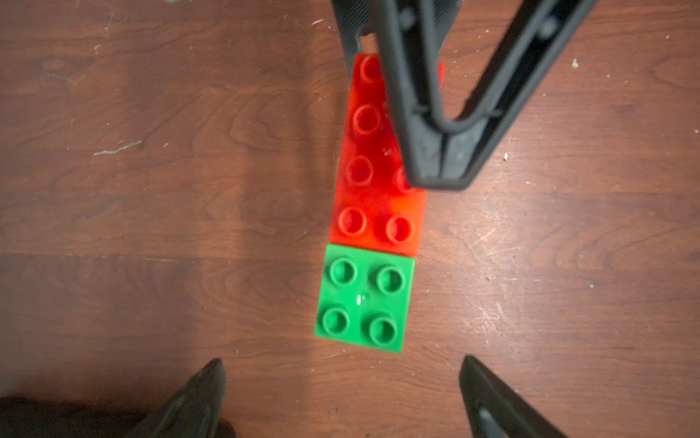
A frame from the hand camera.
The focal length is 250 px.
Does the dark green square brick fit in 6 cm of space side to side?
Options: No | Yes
Yes

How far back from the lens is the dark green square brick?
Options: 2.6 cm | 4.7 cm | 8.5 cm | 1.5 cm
8.5 cm

